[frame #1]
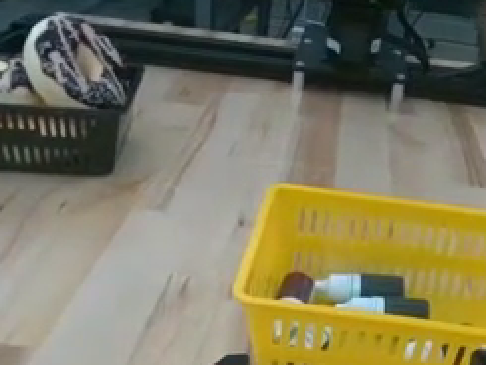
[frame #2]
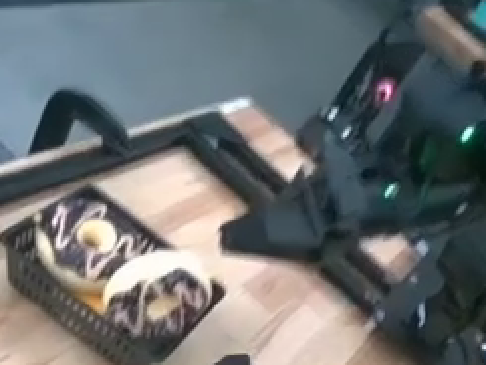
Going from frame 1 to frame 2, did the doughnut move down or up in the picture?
down
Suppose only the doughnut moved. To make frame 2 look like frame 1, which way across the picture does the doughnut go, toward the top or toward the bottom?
toward the top
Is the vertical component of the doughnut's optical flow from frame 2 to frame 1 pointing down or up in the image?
up
